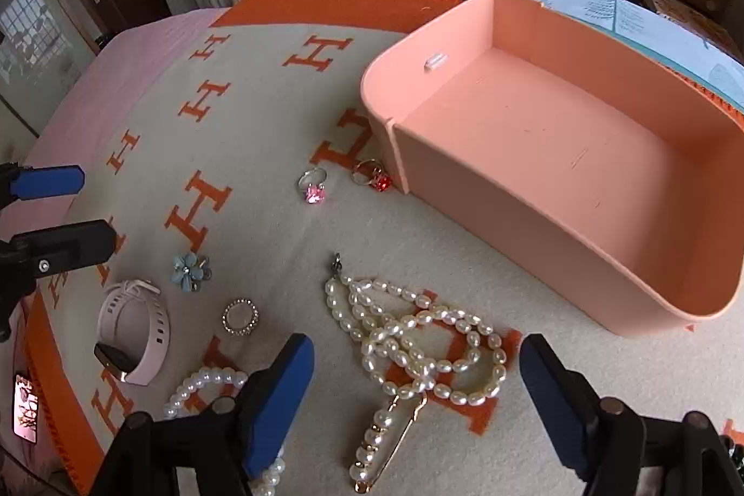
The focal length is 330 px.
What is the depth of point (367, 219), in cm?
15.4
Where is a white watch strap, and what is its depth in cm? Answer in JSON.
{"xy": [149, 292], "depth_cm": 14.6}
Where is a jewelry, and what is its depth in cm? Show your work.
Position in the image: (383, 336)
Opposite edges: (386, 393), (429, 297)
Size in the image = sqrt((429 - 386)^2 + (393 - 297)^2) = 105 px
Real size: about 4.3 cm
Distance from the camera = focal length * real size / size in the image = 330 * 4.3 / 105 = 13.5 cm
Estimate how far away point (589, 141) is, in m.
0.155
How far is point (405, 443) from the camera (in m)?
0.115
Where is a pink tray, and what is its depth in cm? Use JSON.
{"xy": [555, 141], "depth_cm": 15.7}
